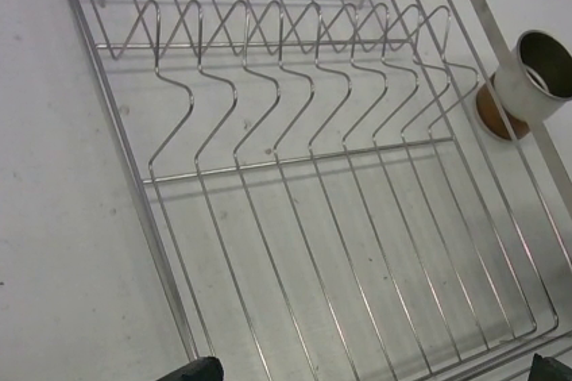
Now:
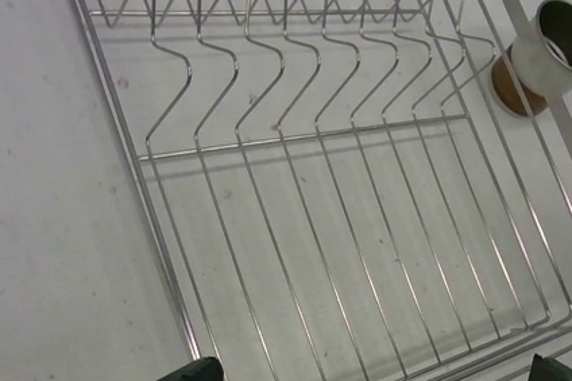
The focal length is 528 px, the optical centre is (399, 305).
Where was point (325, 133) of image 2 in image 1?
[319, 156]
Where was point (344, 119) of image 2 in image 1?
[336, 143]
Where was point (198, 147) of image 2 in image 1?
[199, 171]
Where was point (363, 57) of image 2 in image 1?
[354, 85]
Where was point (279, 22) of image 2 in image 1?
[274, 52]
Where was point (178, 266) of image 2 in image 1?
[177, 283]
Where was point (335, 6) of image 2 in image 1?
[327, 37]
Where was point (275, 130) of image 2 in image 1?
[271, 154]
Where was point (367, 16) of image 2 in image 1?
[357, 46]
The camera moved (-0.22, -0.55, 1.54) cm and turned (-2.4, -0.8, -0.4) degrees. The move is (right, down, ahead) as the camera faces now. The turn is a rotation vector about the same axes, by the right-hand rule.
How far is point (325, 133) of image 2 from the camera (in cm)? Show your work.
Same point in image 1: (319, 156)
Lens distortion: small
Corrected for the turn = (319, 156) rotated by (2.4, 0.8, 0.4) degrees = (327, 132)
Shift in x = 327 − 325 = 2 px, too small to triangulate
Depth ≈ 42.6 cm
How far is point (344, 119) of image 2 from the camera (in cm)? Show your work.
Same point in image 1: (336, 143)
Lens distortion: small
Corrected for the turn = (336, 143) rotated by (2.4, 0.8, 0.4) degrees = (344, 118)
Shift in y = 118 − 119 = -1 px, too small to triangulate
Depth ≈ 43.9 cm
